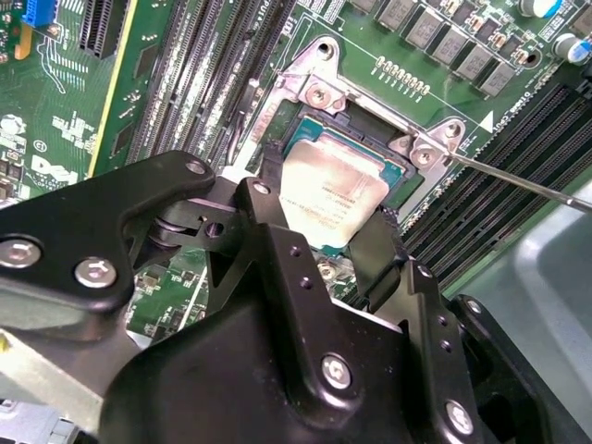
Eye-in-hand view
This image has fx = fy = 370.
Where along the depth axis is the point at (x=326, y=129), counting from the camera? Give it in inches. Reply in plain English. The point at (x=326, y=129) sits 5.2 in from the camera.
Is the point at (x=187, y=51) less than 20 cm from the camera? yes
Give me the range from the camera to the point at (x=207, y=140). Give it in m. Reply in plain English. In this image, the depth of the point at (x=207, y=140) is roughly 0.141 m.
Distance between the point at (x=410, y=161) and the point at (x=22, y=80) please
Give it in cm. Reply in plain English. A string stretched from the point at (x=410, y=161) to the point at (x=22, y=80) would measure 14.7 cm.
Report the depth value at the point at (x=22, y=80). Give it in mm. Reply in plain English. Seen from the camera, the point at (x=22, y=80) lies at a depth of 133 mm.
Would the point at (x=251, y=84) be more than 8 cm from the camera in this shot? yes
